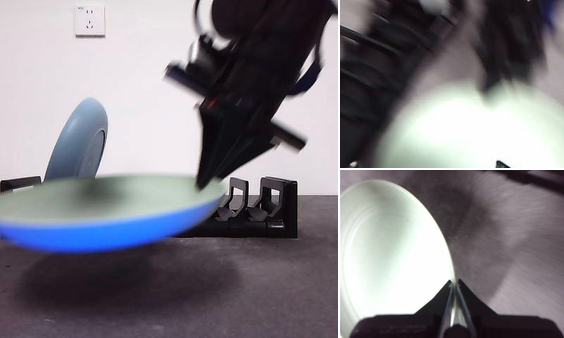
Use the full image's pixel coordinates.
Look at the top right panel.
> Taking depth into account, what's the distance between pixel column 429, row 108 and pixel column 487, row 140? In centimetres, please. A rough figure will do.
approx 8 centimetres
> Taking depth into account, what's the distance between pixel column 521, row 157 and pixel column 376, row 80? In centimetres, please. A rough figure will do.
approx 19 centimetres
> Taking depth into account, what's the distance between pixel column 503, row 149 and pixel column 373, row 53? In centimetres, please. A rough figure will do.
approx 20 centimetres
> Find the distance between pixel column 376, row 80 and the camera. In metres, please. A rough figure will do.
The camera is 0.43 metres from pixel column 376, row 80.
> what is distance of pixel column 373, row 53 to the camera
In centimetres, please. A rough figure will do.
45 centimetres from the camera.
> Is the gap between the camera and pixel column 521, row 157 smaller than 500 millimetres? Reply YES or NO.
YES.
